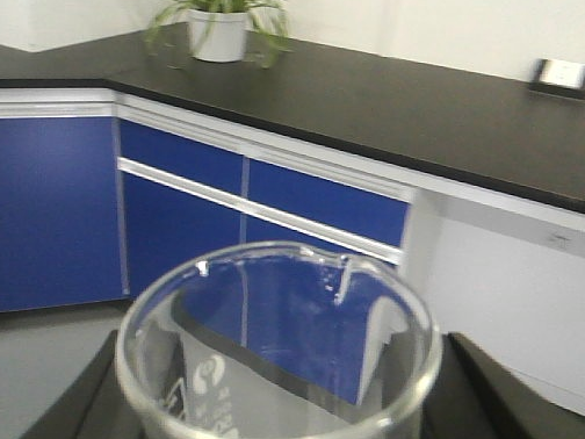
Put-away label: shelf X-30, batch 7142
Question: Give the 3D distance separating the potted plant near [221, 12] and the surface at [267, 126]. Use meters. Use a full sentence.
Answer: The real-world distance between the potted plant near [221, 12] and the surface at [267, 126] is approximately 0.5 metres.

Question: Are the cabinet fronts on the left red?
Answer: No, they're blue.

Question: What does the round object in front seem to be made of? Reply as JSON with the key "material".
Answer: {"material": "clear glass or plastic"}

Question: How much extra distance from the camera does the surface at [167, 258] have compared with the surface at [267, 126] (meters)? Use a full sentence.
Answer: The surface at [167, 258] sits deeper in the scene than the surface at [267, 126], by 0.4 metres.

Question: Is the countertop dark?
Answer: Yes, the countertop is dark.

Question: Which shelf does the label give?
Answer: Shelf X-30

